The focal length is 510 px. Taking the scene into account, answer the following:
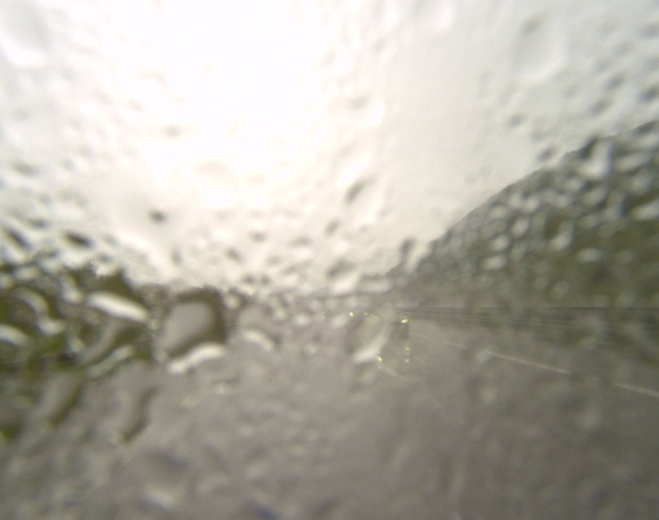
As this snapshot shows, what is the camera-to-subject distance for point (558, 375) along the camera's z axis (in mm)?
11541

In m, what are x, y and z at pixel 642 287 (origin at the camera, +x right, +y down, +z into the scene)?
(32.35, 3.26, 55.10)

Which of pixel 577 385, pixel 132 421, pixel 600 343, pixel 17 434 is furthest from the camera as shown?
pixel 600 343

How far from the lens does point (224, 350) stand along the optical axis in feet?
67.2

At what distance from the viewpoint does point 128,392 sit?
34.4ft

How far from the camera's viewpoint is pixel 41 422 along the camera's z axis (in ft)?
25.0

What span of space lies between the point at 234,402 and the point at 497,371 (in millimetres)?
5288

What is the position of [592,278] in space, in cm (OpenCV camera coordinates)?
(3648, 310, 7386)

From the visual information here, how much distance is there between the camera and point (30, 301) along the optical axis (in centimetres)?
2145

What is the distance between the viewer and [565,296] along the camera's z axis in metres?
72.8

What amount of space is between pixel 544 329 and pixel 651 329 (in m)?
7.94

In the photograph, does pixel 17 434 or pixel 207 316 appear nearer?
pixel 17 434

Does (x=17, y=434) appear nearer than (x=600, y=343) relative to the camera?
Yes

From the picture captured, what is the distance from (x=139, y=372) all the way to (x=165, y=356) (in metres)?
5.62

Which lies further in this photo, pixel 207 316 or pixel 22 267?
pixel 207 316

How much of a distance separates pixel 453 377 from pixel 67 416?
7.84 meters

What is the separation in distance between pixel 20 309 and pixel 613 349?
22.2 metres

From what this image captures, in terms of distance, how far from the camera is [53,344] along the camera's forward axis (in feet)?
58.9

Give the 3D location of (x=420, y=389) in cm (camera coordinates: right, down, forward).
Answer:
(174, 260, 995)

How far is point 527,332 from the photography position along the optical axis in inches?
995

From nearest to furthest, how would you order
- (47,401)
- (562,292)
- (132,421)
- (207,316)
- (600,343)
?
(132,421) → (47,401) → (600,343) → (207,316) → (562,292)

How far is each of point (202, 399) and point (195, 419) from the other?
6.20 ft

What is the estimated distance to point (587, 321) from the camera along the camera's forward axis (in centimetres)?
2090
